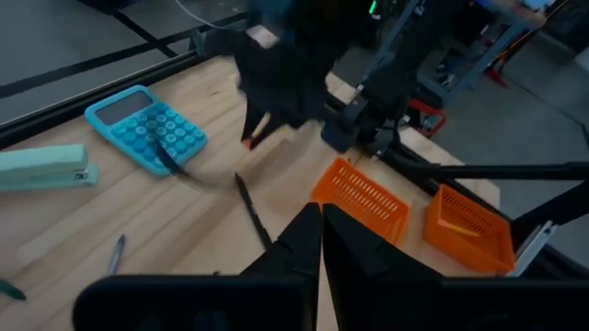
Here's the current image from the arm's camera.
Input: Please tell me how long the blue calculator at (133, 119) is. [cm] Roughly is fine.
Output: Maybe 16 cm.
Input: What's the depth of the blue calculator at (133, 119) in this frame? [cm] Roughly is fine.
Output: I'd say 45 cm.
